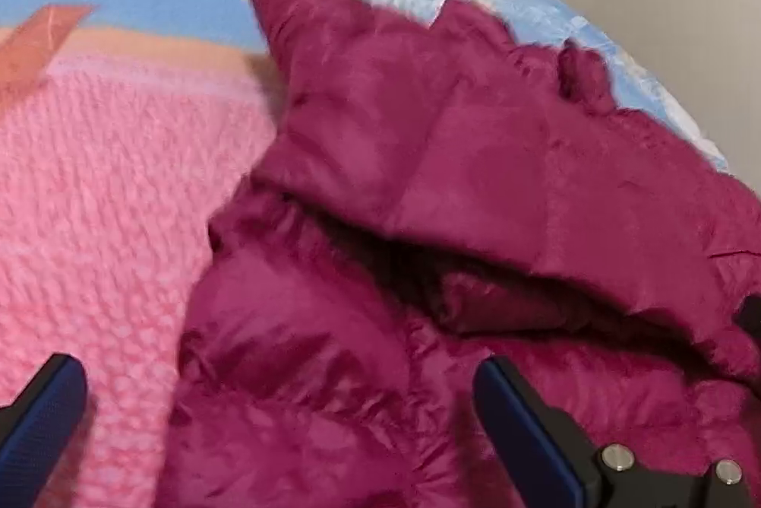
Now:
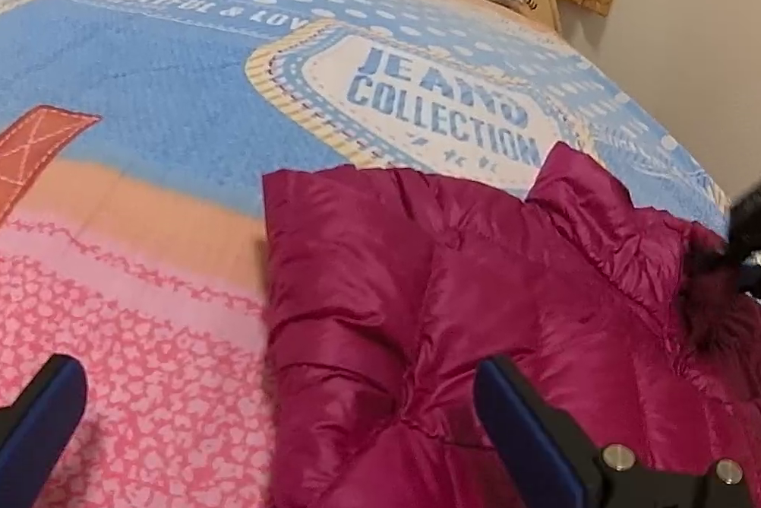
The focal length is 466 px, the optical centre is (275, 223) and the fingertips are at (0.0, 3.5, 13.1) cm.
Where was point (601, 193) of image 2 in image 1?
[484, 25]
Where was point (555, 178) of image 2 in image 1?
[447, 17]
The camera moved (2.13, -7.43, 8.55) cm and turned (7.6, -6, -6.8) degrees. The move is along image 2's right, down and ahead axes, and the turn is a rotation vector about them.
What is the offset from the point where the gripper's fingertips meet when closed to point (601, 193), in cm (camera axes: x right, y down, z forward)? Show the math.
Same point in image 1: (484, 25)
Lens distortion: too large to triangulate
Depth ≈ 22.4 cm
Right of the camera ≈ 19.1 cm
Down from the camera ≈ -1.8 cm
Offset = (right, down, depth) − fingertips = (19.1, -1.8, 22.4) − (0.0, 3.5, 13.1) = (19.1, -5.3, 9.3) cm
Would closing now pinch that exact spot? no
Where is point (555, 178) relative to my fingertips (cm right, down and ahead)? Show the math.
Same point in image 1: (447, 17)
Lens distortion: too large to triangulate
Depth ≈ 23.9 cm
Right of the camera ≈ 16.6 cm
Down from the camera ≈ -2.7 cm
Offset = (right, down, depth) − fingertips = (16.6, -2.7, 23.9) − (0.0, 3.5, 13.1) = (16.6, -6.2, 10.8) cm
Would closing now pinch that exact spot? no
